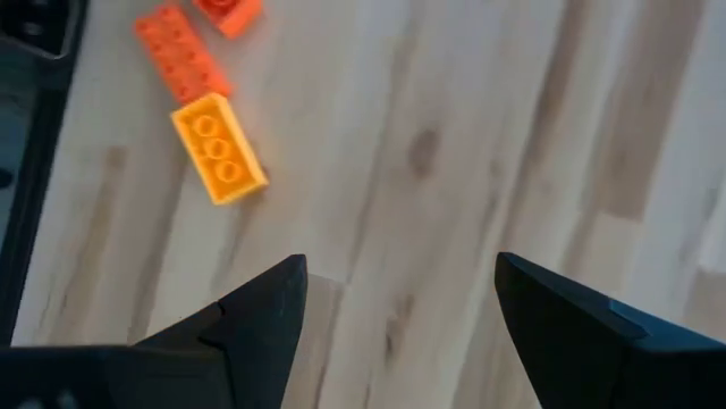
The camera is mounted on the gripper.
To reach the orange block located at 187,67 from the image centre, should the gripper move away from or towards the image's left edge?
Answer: towards
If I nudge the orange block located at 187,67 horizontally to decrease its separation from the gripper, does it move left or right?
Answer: right
